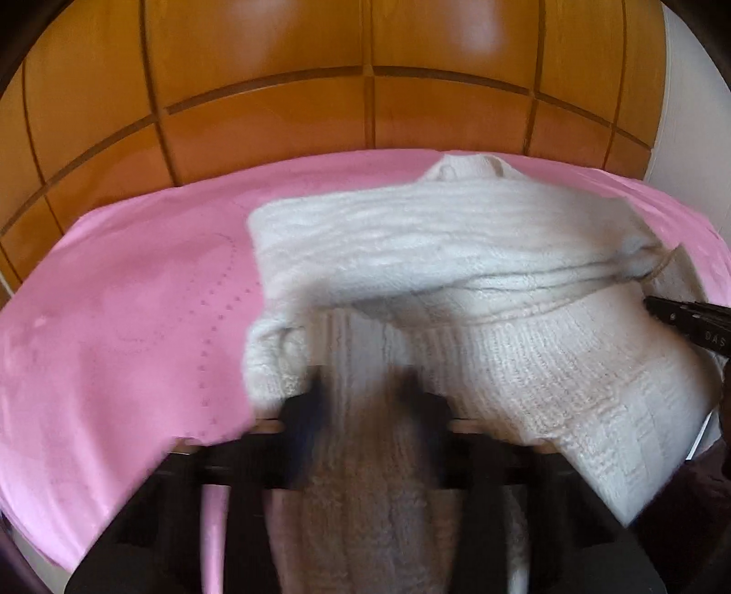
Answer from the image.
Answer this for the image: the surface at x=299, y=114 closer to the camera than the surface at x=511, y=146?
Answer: Yes
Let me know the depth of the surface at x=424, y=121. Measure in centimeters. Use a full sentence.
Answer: The surface at x=424, y=121 lies at roughly 45.9 centimeters from the camera.
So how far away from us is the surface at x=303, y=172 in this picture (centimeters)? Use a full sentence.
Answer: In this image, the depth of the surface at x=303, y=172 is roughly 38.2 centimeters.
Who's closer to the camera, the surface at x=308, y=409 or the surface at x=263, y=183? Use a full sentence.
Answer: Of the two, the surface at x=308, y=409 and the surface at x=263, y=183, the one nearest the camera is the surface at x=308, y=409.
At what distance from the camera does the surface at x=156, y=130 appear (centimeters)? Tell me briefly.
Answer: The surface at x=156, y=130 sits 34.4 centimeters from the camera.
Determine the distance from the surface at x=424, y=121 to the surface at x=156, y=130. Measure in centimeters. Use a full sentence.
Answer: A string stretched from the surface at x=424, y=121 to the surface at x=156, y=130 would measure 52.2 centimeters.
